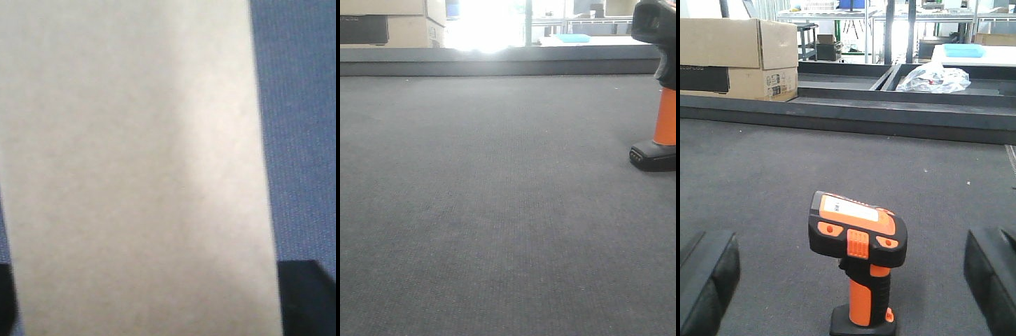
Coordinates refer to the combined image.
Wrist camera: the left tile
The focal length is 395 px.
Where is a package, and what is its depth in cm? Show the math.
Location: (130, 175)
Edge pixels: (3, 204), (266, 177)
Size in the image = sqrt((266 - 3)^2 + (204 - 177)^2) = 264 px
Actual size: about 5.0 cm
Distance = focal length * actual size / size in the image = 395 * 5.0 / 264 = 7.5 cm
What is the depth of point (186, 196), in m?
0.074
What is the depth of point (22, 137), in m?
0.074
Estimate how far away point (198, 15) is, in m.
0.073
